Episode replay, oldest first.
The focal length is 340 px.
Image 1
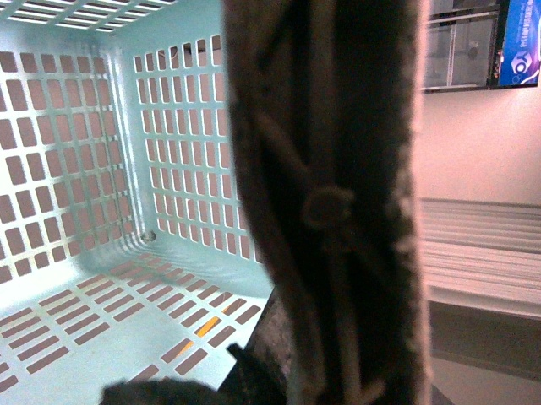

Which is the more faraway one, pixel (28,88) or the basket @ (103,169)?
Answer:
The basket @ (103,169)
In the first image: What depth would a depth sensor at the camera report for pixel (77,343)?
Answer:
Approx. 24.8 centimetres
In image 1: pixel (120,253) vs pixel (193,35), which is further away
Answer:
Pixel (120,253)
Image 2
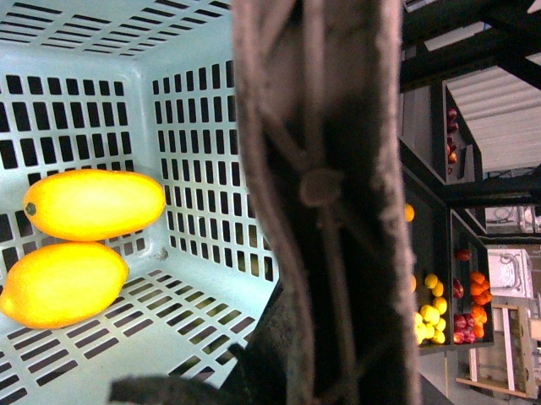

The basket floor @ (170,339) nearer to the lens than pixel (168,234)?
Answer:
Yep
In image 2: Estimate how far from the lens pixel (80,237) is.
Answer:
Approx. 25.4 centimetres
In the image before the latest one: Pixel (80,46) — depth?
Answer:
Approx. 27.3 centimetres
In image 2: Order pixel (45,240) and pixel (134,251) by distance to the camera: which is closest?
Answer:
Pixel (45,240)
